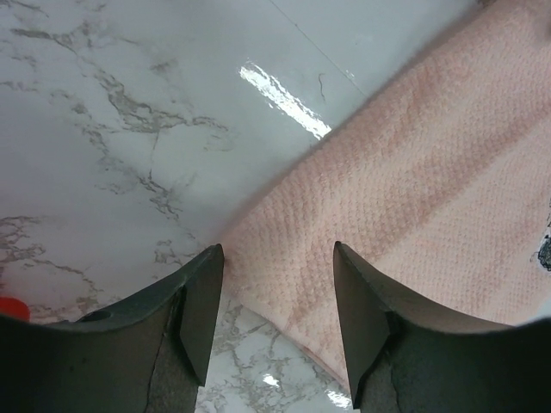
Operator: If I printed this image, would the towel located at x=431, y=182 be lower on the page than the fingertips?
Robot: no
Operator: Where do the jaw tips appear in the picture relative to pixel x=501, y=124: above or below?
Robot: below
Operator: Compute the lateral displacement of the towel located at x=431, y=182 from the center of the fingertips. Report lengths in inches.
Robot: right: 3.6 in
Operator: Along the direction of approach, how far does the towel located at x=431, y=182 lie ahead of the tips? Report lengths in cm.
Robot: 5.6 cm
